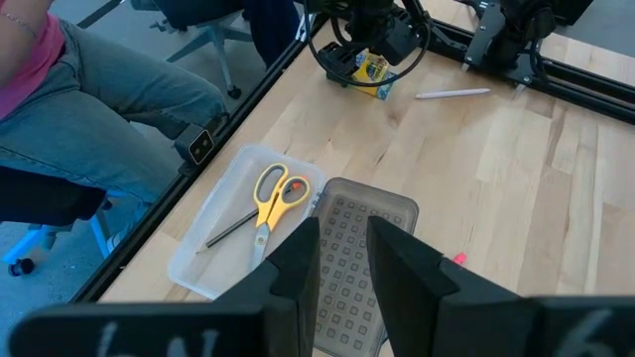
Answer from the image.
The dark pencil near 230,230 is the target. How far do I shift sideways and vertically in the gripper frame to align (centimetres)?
The gripper should go 13 centimetres to the left and 17 centimetres down.
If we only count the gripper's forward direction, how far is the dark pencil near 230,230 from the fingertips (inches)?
Something like 12 inches.
